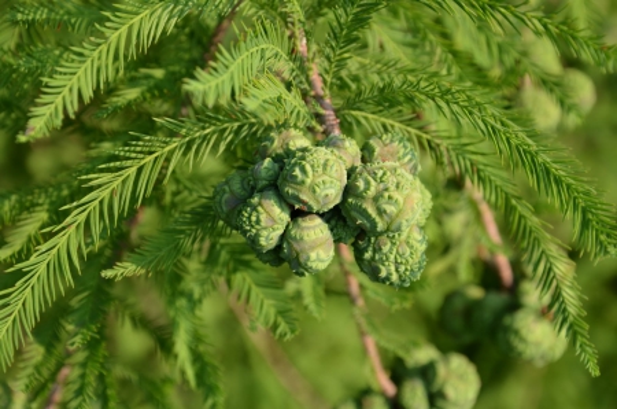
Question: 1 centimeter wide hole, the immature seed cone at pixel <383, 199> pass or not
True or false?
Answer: False

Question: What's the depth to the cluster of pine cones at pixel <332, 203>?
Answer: 26.1 centimeters

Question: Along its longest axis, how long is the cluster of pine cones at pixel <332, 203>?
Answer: 5.7 centimeters

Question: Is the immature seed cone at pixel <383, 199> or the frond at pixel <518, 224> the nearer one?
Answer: The immature seed cone

